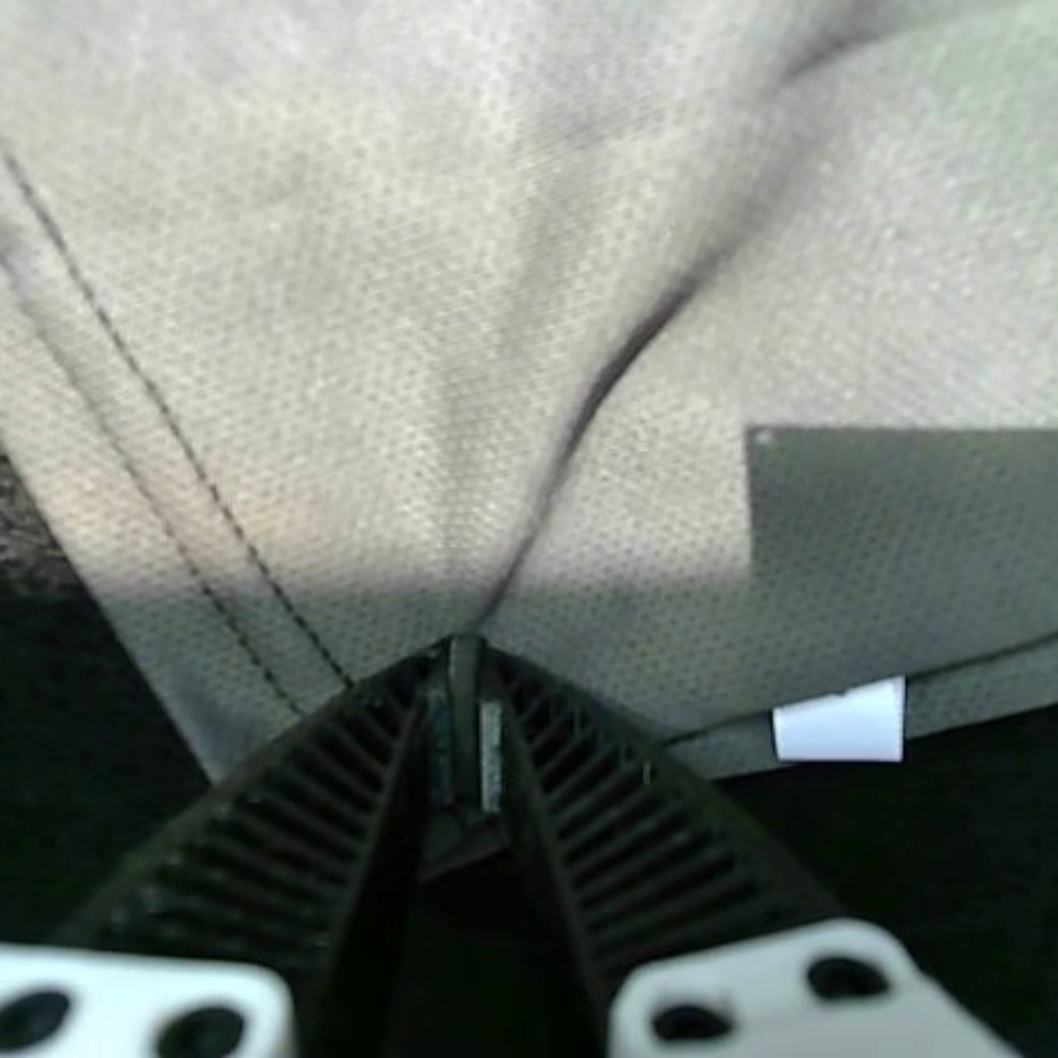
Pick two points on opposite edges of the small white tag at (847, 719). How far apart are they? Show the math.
Real span ≈ 1.6 cm
Opposite edges: (774, 719), (901, 719)
Apparent span = 901 - 774 = 127 px
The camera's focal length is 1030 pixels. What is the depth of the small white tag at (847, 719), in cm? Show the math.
Distance from the camera = focal length * real span / apparent span = 1030 * 1.6 / 127 = 13.0 cm
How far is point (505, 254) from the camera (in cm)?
12.5
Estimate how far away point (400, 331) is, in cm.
12.4
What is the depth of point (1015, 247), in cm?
12.7
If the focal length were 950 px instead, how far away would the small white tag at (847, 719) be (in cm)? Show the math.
Distance from the camera = focal length * real span / apparent span = 950 * 1.6 / 127 = 12.0 cm
